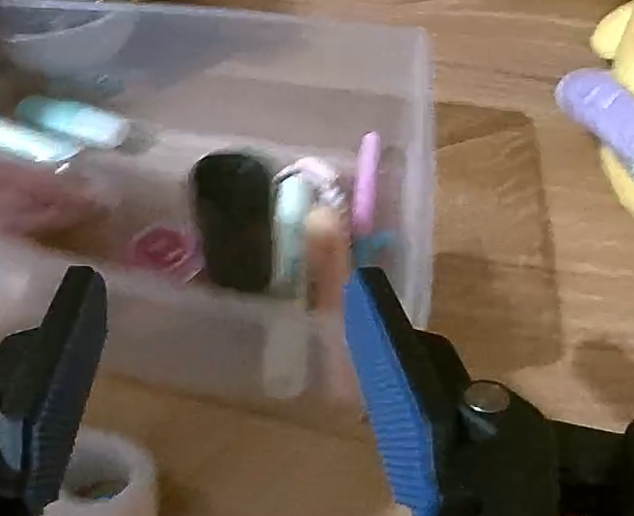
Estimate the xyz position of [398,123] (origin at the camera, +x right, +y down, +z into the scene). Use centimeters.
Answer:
(4.2, -6.6, 29.1)

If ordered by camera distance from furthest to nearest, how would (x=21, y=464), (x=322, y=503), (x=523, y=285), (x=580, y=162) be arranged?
(x=580, y=162) > (x=523, y=285) > (x=322, y=503) > (x=21, y=464)

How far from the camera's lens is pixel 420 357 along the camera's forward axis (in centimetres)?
9.3

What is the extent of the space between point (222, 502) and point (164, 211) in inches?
5.63

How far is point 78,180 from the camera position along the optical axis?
23.6 centimetres

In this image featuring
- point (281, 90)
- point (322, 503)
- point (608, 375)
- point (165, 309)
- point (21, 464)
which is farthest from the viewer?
point (281, 90)

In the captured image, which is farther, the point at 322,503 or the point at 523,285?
the point at 523,285

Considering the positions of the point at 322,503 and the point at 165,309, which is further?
the point at 322,503

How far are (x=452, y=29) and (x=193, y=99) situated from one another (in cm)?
17.0

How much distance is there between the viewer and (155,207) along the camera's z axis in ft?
0.919

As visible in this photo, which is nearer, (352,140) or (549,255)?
(549,255)

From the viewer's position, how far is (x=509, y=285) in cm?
26.0

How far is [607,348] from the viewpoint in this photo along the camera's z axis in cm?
23.9

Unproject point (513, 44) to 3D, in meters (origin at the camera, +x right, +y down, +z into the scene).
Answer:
(0.129, -0.128, 0.348)

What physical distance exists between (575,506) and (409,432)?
0.093 feet

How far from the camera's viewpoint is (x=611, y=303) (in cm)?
25.3

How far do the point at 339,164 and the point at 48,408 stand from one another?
24.1cm

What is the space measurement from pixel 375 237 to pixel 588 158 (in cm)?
14.7

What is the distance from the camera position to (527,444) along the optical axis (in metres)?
0.076

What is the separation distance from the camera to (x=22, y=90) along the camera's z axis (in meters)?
0.316

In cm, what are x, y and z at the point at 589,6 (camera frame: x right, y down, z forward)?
(17.4, -14.3, 31.6)

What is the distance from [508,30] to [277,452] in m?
0.281

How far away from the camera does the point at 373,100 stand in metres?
0.283
